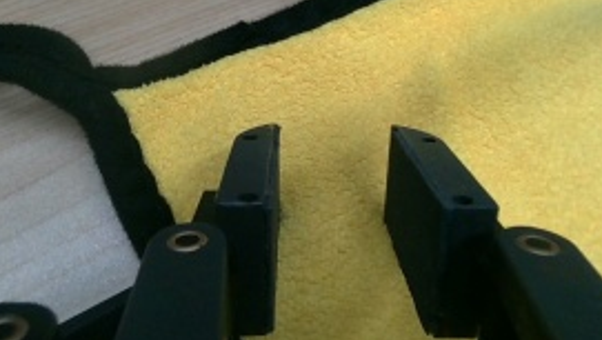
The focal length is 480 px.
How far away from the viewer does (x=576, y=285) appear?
0.062 meters

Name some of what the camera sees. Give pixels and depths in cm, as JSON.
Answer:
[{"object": "black hem", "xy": [41, 74], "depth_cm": 10.0}]

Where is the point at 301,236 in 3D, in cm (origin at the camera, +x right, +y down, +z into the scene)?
(0.0, 1.3, 9.4)

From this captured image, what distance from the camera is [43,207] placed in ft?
0.356

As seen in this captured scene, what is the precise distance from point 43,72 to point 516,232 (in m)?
0.095

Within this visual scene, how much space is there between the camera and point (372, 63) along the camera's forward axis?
11.8cm

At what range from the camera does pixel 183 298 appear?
0.059 m

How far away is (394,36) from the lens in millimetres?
124

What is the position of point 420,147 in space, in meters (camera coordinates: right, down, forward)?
(0.022, -0.004, 0.089)

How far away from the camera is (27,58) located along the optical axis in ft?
0.328

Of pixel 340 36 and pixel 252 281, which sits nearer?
pixel 252 281

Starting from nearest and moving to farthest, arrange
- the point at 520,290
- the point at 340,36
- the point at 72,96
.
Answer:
the point at 520,290, the point at 72,96, the point at 340,36

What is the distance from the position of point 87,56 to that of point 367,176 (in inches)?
3.25

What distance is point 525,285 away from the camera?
6.2 centimetres

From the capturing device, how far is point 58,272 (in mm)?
103

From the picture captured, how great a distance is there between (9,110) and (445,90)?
10.7 cm

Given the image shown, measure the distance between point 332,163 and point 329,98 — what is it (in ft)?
0.056

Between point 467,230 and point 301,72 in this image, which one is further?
point 301,72
